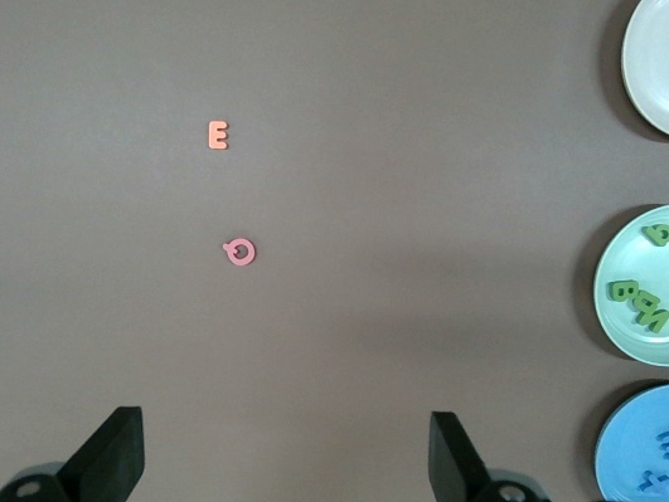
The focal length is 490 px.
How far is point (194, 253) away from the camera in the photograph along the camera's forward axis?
58.5cm

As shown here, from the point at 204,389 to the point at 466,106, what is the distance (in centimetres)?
47.0

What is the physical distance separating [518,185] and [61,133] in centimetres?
54.7

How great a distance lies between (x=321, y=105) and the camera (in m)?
0.570

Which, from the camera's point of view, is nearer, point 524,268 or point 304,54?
point 304,54

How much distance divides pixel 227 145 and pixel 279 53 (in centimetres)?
12.2

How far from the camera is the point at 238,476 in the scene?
62.2cm

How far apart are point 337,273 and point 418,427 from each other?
0.737 ft

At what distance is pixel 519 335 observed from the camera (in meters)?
0.615

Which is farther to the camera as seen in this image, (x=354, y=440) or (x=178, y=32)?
(x=354, y=440)

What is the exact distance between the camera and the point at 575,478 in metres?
0.642

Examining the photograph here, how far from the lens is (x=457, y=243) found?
1.960ft

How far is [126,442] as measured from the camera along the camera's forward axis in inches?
5.34

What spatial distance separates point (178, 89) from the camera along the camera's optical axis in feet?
1.841

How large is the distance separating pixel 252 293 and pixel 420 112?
295 millimetres

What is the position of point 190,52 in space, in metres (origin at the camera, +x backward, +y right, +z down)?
(-0.557, -0.166, -0.230)

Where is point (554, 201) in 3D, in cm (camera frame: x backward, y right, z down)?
(-59.6, 26.6, -5.9)

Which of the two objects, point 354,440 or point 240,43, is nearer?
point 240,43

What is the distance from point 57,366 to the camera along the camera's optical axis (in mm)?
595

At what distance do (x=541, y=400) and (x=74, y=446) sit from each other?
59.7cm

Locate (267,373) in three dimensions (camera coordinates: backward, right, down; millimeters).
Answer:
(-607, -84, 152)
